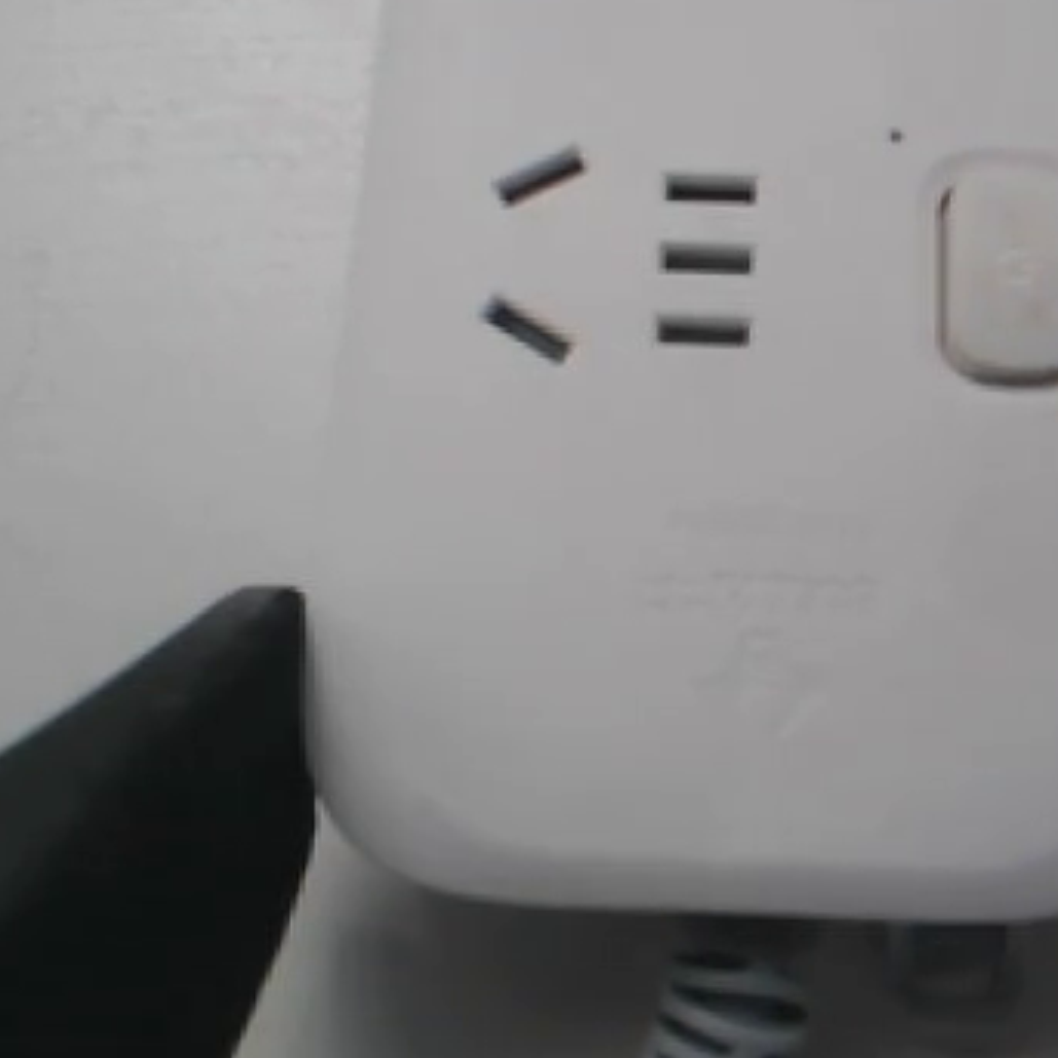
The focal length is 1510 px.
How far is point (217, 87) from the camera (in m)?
0.160
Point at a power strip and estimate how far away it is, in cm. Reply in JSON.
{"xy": [760, 454], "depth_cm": 11.6}
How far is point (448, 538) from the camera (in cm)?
11.3
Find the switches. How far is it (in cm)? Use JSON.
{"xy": [1010, 269], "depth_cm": 12.2}
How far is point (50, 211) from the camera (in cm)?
15.5
